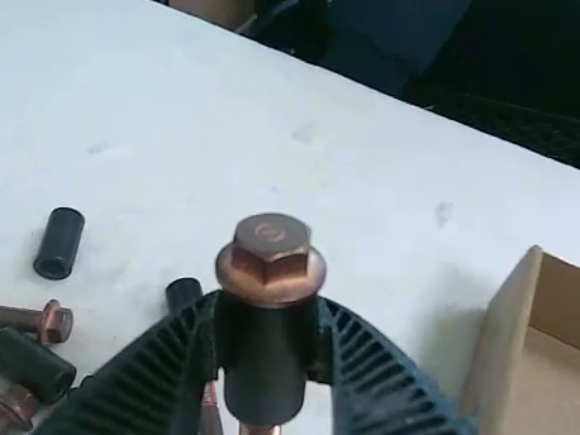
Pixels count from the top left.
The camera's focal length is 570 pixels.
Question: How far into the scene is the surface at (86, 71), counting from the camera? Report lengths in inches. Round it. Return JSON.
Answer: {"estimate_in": 17}

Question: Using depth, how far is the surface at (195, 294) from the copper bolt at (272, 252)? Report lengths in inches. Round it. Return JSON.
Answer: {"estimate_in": 7}

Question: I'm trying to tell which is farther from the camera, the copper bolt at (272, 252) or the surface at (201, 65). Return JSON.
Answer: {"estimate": "surface at (201, 65)"}

